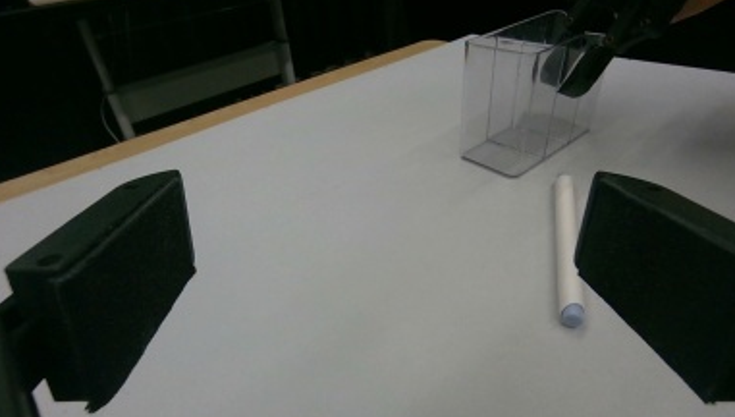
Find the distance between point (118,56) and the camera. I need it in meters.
1.808 meters
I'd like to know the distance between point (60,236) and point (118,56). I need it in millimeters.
2149 millimeters
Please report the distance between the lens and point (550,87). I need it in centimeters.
32.5 centimeters
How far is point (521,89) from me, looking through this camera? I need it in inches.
12.1 inches
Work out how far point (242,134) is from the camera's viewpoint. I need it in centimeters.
47.1 centimeters
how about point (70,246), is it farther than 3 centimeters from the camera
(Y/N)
Y
